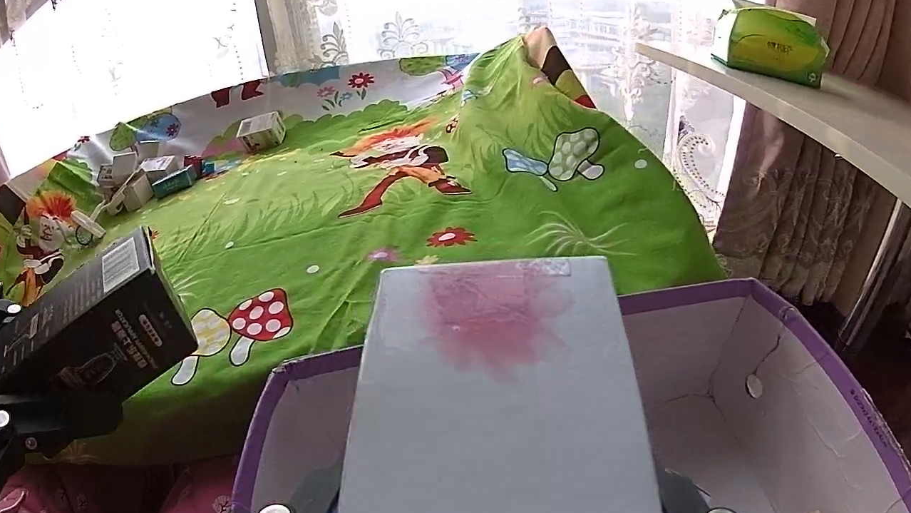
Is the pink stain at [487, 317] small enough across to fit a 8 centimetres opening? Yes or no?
Yes.
